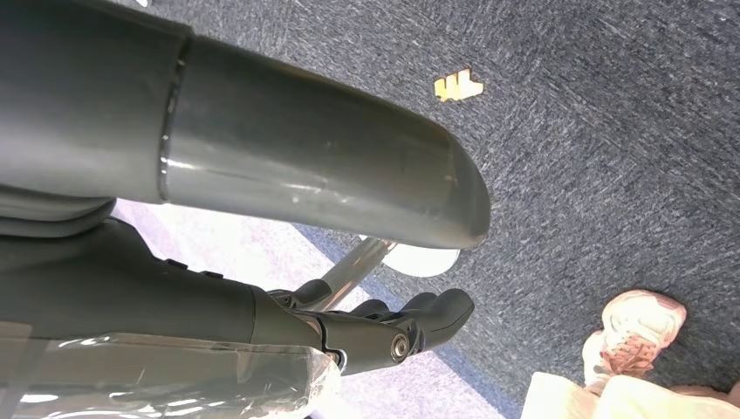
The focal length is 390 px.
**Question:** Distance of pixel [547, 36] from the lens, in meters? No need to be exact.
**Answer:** 0.60 meters

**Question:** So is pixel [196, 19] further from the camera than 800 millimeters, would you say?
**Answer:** Yes

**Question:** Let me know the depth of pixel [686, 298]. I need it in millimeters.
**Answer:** 680 millimeters

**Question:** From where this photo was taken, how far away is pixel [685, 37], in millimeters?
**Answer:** 497 millimeters

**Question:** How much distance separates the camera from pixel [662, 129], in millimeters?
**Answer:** 567 millimeters

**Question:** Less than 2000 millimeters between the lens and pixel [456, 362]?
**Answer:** Yes

